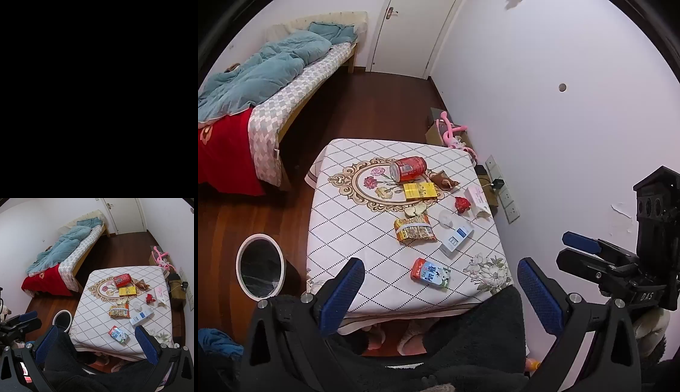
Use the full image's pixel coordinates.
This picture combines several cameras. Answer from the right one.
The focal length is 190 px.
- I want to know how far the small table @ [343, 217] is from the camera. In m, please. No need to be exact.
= 0.43
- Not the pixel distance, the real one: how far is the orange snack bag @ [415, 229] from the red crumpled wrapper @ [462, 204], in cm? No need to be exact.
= 17
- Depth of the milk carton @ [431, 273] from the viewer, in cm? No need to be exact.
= 40
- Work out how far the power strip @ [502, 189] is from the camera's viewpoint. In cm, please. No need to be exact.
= 98
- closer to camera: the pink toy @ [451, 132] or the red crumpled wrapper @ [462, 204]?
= red crumpled wrapper
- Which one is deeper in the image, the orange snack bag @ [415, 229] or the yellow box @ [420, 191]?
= yellow box
